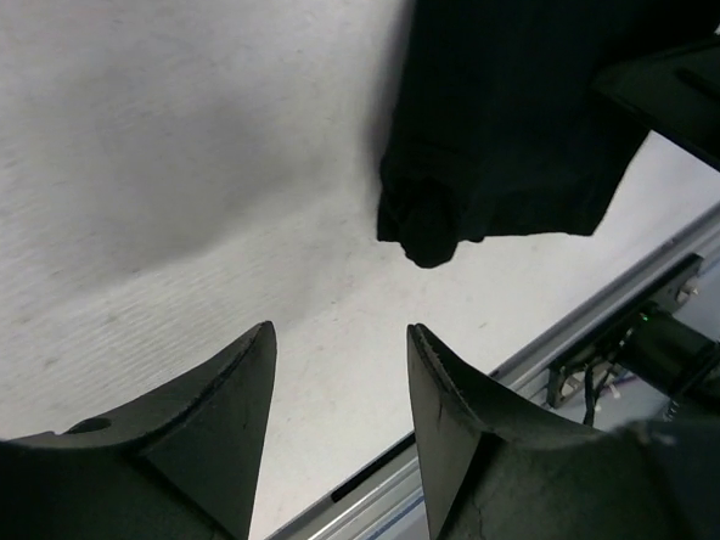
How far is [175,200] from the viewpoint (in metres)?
0.158

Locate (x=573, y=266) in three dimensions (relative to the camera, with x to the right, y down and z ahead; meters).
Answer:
(0.149, -0.002, 0.332)

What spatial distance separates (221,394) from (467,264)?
0.193 m

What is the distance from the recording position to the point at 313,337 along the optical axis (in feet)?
0.735

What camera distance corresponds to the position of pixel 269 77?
0.155 m

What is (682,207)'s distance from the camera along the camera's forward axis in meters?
0.384

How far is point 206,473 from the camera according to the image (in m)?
0.082

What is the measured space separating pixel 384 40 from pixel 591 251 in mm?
235

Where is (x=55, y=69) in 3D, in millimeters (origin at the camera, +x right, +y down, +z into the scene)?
(-79, -52, 124)

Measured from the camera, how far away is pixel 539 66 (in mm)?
204

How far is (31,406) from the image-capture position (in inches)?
6.46

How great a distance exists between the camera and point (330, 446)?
0.908 ft

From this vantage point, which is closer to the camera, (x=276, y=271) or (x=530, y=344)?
(x=276, y=271)

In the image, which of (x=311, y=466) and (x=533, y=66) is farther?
(x=311, y=466)

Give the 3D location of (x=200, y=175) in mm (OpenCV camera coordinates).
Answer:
(-53, -31, 158)

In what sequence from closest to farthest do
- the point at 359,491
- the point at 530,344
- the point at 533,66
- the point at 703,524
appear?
the point at 703,524, the point at 533,66, the point at 359,491, the point at 530,344

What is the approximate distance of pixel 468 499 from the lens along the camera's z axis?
0.221 feet

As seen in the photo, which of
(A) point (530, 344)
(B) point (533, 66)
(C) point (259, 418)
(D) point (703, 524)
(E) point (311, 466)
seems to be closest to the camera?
(D) point (703, 524)

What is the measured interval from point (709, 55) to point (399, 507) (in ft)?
1.128

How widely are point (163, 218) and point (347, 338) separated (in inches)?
4.38

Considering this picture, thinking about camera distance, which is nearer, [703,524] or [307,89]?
[703,524]

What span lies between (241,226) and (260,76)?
5.3 cm

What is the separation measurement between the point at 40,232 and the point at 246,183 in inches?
2.54
